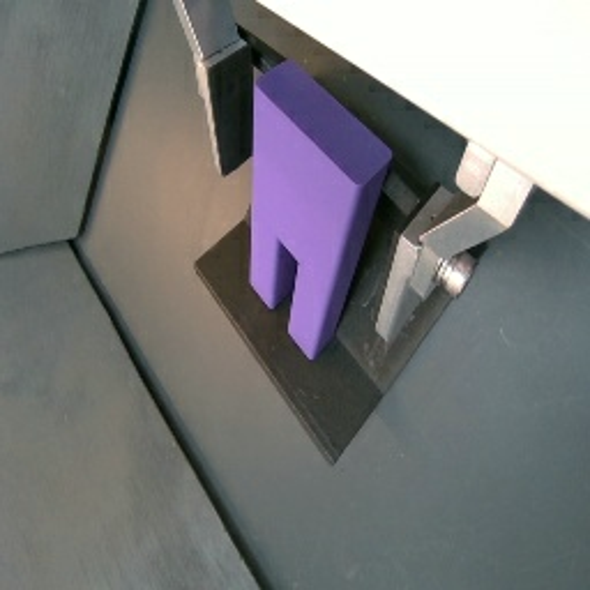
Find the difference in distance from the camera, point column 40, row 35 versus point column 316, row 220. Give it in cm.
13.3 cm
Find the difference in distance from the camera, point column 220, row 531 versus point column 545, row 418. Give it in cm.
10.4 cm
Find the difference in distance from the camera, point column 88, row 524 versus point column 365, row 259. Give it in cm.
7.4 cm
